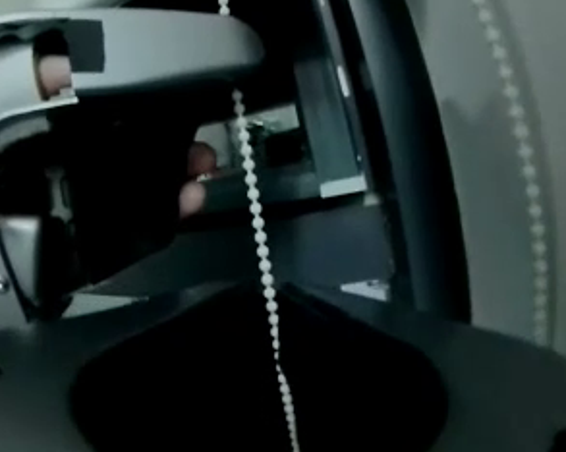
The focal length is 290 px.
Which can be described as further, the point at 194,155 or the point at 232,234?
the point at 232,234

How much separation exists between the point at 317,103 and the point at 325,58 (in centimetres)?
3.4

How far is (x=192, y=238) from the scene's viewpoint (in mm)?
251

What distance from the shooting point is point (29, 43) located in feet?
0.189

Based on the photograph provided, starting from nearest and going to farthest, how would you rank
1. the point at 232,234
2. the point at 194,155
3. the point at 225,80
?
the point at 225,80
the point at 194,155
the point at 232,234

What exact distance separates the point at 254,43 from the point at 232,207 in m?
0.153

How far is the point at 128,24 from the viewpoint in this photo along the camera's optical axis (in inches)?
2.62

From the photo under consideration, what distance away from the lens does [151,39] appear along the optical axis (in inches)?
2.83

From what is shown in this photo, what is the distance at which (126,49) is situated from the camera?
6.8cm

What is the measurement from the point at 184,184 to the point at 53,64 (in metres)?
0.085

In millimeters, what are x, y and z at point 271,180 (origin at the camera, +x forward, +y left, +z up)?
(224, 9, 35)

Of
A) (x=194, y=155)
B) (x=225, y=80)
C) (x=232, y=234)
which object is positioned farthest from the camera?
(x=232, y=234)

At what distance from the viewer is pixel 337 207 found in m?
0.219

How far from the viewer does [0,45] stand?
0.176 feet

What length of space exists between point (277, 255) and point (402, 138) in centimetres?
13.2

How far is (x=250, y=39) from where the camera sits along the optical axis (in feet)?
0.305

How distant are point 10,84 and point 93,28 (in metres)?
0.031

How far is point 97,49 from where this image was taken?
6.3 cm

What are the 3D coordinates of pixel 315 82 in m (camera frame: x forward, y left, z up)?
(0.191, -0.025, 0.102)

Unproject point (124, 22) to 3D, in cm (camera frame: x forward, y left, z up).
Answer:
(6.6, 4.9, 5.9)
